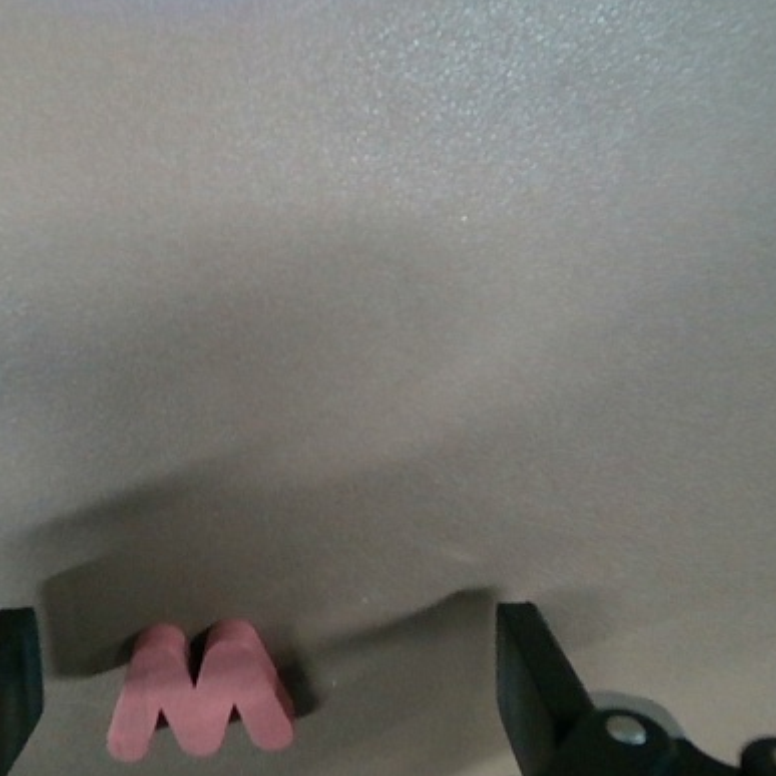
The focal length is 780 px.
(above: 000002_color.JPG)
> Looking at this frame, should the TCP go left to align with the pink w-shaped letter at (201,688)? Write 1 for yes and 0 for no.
1
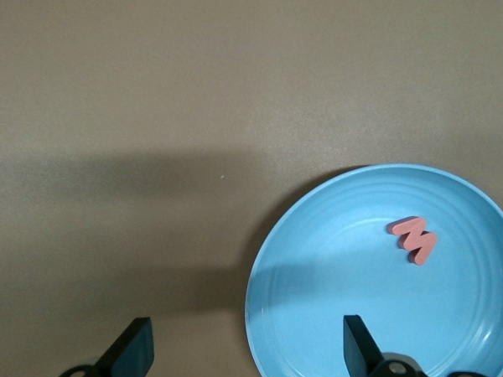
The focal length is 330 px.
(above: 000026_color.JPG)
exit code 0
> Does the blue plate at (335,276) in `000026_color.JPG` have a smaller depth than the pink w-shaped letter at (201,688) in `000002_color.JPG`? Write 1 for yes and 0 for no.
0
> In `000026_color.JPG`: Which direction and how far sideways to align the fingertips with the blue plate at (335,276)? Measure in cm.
5.9 cm right
